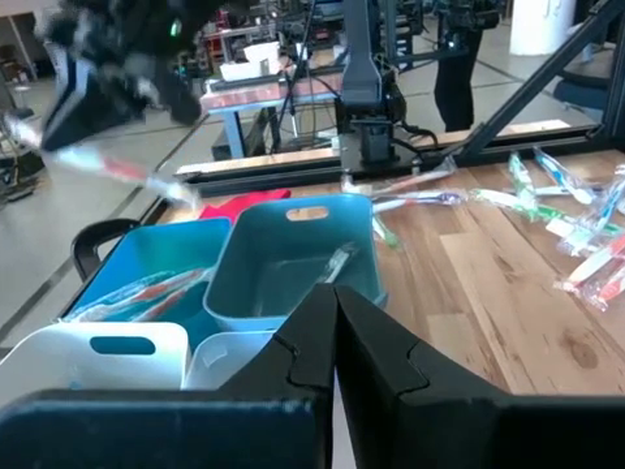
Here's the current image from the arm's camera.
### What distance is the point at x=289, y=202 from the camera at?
Around 47.6 centimetres

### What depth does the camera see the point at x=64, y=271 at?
Around 232.8 centimetres

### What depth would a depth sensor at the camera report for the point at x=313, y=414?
Around 3.4 centimetres

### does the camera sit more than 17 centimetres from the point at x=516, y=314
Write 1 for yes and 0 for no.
1

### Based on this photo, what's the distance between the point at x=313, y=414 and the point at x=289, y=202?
Around 44.6 centimetres

